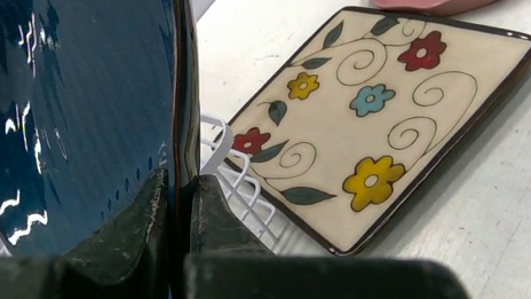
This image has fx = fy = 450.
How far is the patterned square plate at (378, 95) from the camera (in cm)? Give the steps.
Physical span ≈ 21.0 cm
Opposite edges: (277, 205), (447, 19)
Apparent span = √((447 − 277)² + (205 − 19)²) = 252 px
Distance from the camera = focal length × physical span / apparent span = 450 × 21.0 / 252 = 37.5 cm
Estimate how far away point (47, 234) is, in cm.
19.4
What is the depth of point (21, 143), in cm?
20.8
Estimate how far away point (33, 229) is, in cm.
19.7
